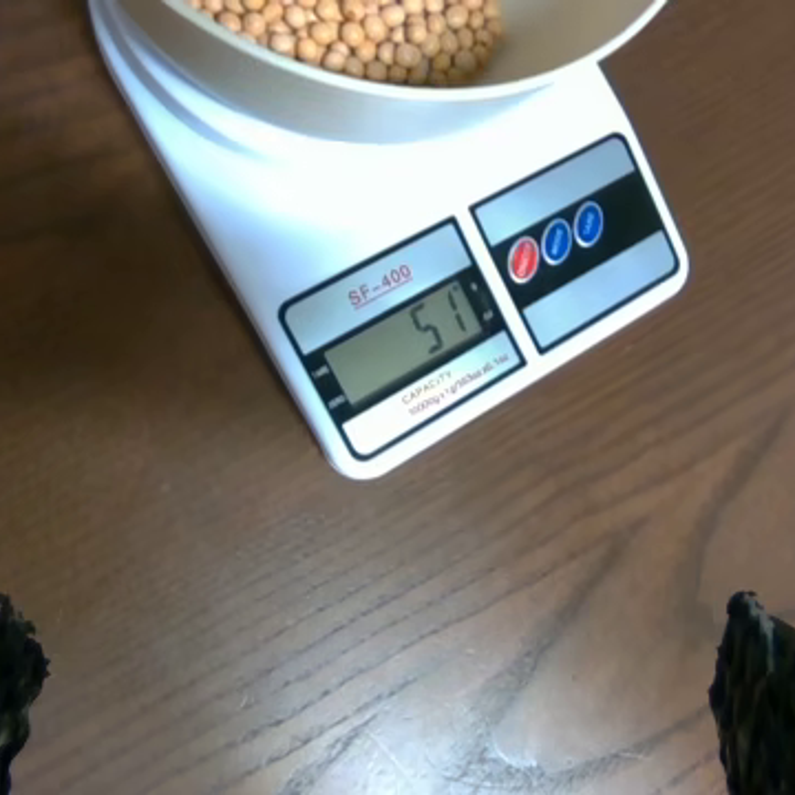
Q1. Would you say the scale at column 438, row 261 is left or right of the gripper?
A1. Right

Q2. How far up or down in the gripper frame must the TCP shift to be aligned with the scale at column 438, row 261? No need to be exact.
A2. Up: 1cm

Q3. Which way is the display at column 433, row 323 from the gripper, left or right?
A3. Right

Q4. What's the depth of the display at column 433, row 323 in this frame? No need to be exact.
A4. Approximately 23cm

Q5. How far does the arm still need to advance before the fingertips are even with the scale at column 438, row 261? No need to be exact.
A5. Approximately 16cm

